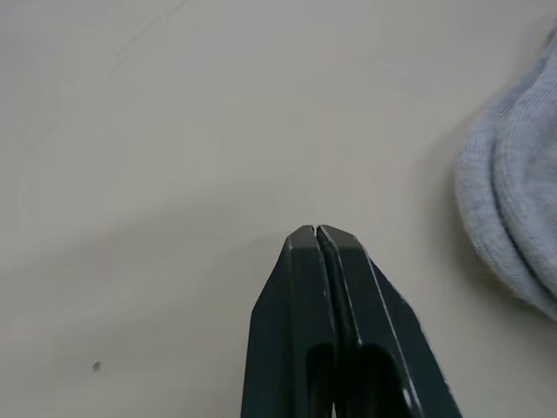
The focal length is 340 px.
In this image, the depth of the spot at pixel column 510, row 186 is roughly 11 cm.
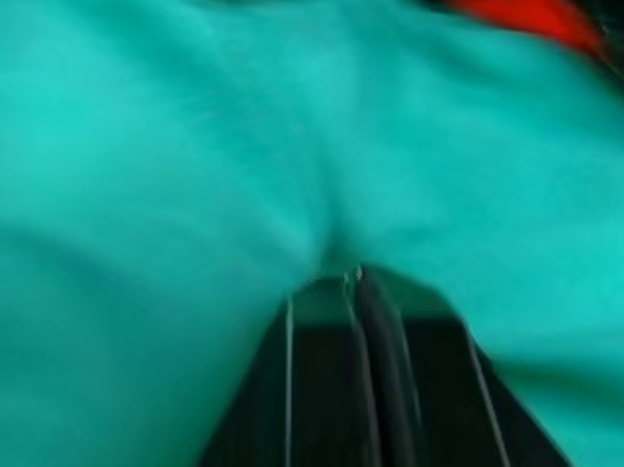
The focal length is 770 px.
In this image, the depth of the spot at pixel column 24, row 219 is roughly 9 cm.
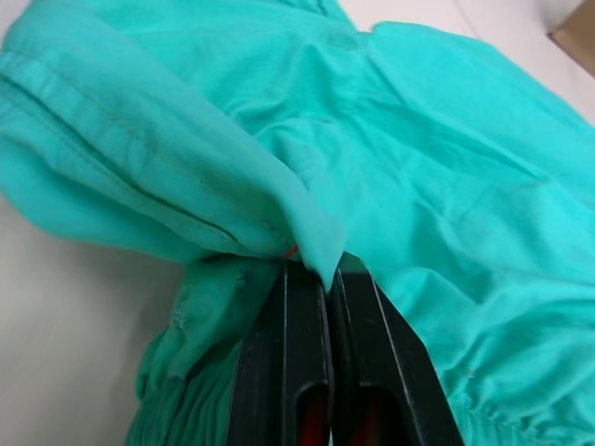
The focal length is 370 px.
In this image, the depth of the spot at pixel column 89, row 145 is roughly 8 cm.
